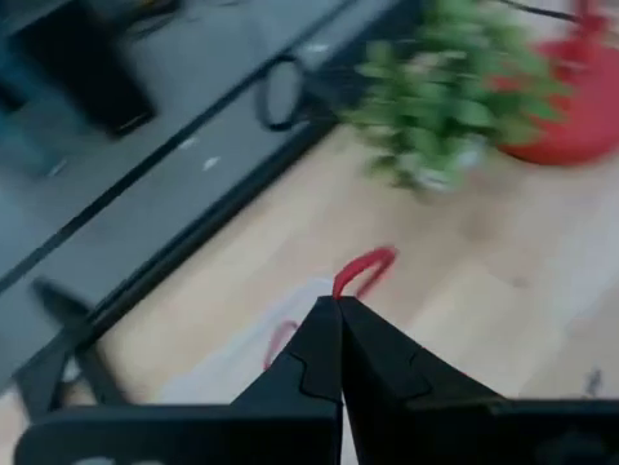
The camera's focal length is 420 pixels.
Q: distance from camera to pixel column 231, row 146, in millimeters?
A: 1662 mm
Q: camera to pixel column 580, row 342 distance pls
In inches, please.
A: 13.2 in
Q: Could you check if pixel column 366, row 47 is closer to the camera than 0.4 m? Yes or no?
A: no
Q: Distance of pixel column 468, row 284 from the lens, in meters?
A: 0.374 m
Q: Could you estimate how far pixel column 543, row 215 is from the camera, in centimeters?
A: 39.2 cm
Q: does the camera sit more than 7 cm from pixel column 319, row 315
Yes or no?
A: yes
